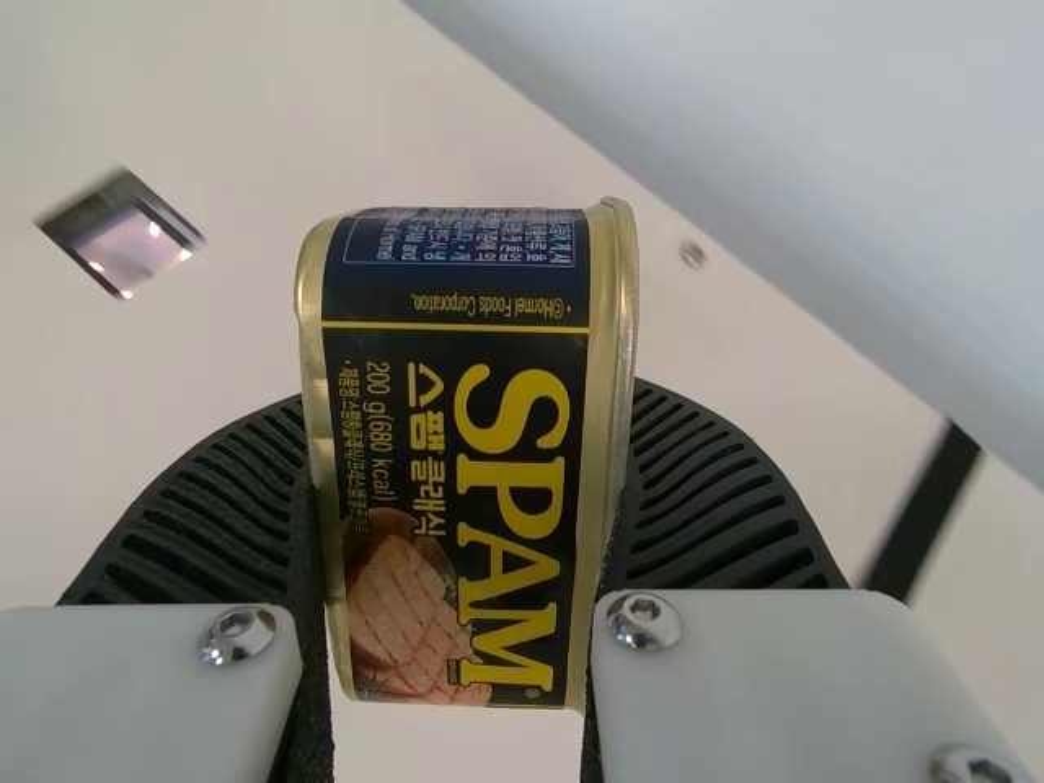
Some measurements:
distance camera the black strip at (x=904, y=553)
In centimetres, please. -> 31.3 cm
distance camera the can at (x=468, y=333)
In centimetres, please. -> 8.5 cm
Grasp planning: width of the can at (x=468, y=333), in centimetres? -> 4.5 cm
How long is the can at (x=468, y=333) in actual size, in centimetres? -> 7.8 cm
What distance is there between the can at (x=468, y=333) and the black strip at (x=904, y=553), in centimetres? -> 31.3 cm
